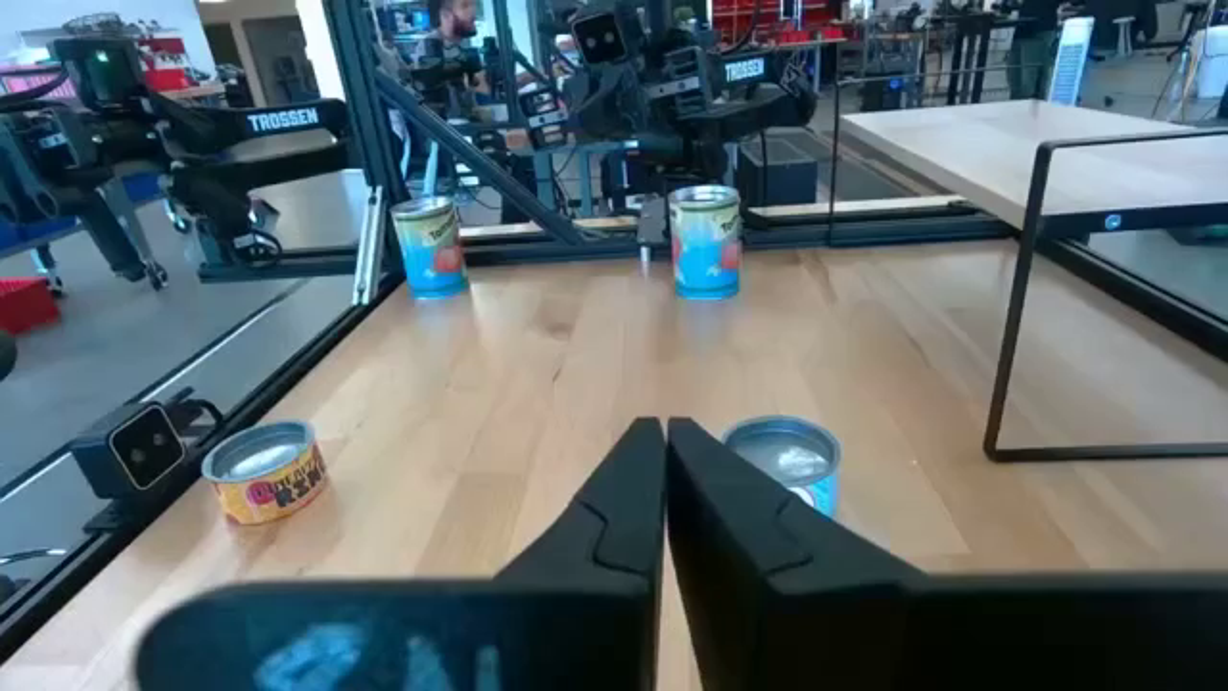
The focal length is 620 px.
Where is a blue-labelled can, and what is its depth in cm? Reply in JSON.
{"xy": [705, 221], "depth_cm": 58.3}
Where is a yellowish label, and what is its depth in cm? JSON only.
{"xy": [258, 500], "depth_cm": 36.8}
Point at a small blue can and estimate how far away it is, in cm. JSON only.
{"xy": [787, 444], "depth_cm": 34.9}
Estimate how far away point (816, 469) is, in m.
0.33
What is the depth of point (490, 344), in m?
0.57
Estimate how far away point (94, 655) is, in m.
0.30
